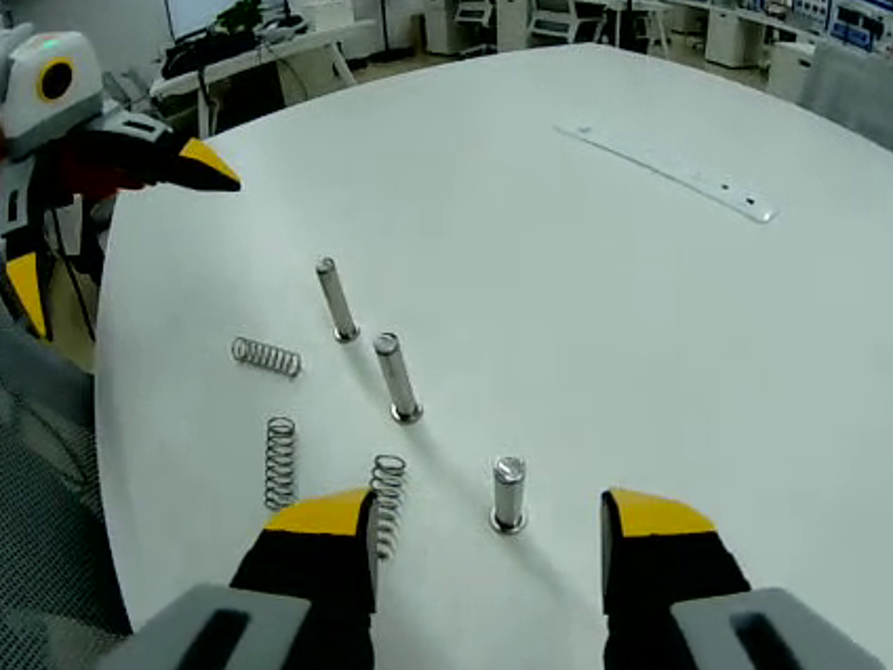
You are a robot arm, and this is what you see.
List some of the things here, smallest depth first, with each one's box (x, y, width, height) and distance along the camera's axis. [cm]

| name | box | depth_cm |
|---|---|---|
| silver metal pin | [491, 457, 36, 78] | 15.0 |
| metal coil spring | [371, 455, 35, 105] | 20.8 |
| metal coil spring | [265, 417, 32, 95] | 22.2 |
| silver metal pin | [373, 333, 50, 90] | 22.7 |
| metal coil spring | [232, 337, 69, 40] | 26.8 |
| silver metal pin | [316, 257, 44, 86] | 27.8 |
| white desk | [150, 19, 225, 120] | 189.6 |

